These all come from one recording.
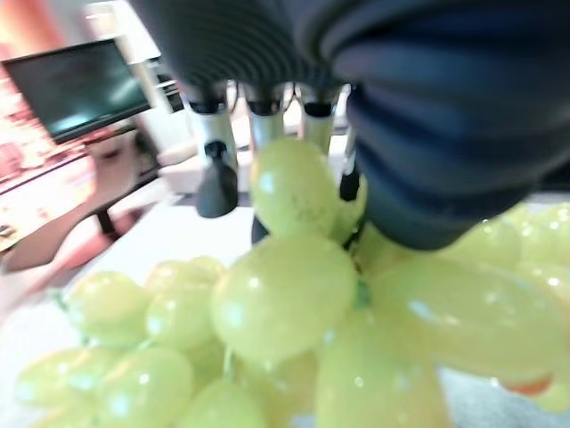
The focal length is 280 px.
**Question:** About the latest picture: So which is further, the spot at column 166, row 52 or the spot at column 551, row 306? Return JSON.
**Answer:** {"value": "spot at column 166, row 52"}

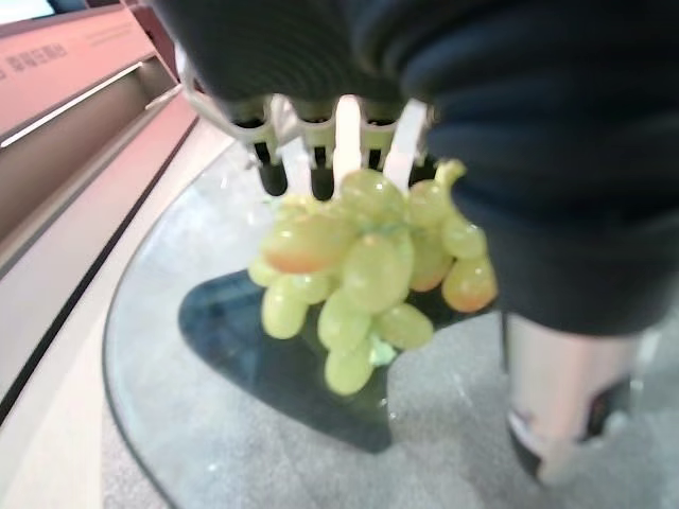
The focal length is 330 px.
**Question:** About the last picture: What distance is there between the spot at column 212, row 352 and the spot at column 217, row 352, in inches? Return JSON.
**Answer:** {"value_in": 0.1}

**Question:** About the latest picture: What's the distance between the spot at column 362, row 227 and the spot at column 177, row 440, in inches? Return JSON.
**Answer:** {"value_in": 4.4}

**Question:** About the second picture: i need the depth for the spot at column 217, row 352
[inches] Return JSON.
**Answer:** {"value_in": 6.8}

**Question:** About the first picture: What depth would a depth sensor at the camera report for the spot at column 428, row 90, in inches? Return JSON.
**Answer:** {"value_in": 2.2}

